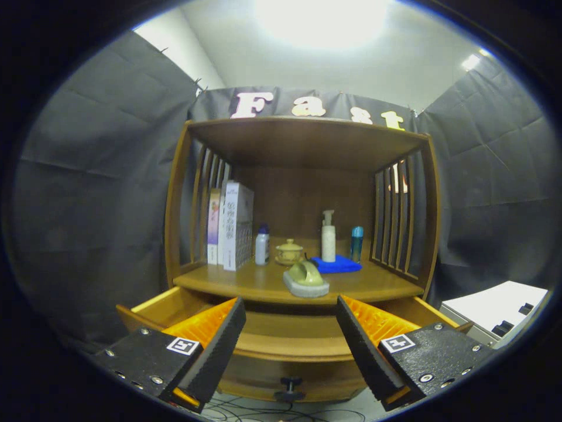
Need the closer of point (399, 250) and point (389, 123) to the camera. I'd say point (399, 250).
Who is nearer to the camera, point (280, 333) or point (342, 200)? It looks like point (280, 333) is nearer.
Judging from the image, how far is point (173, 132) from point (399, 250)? That's roughly 1287 mm.
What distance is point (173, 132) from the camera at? Maybe 943 mm.
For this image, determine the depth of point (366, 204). It's about 649 mm away.
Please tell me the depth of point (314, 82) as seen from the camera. It's roughly 1797 mm from the lens.
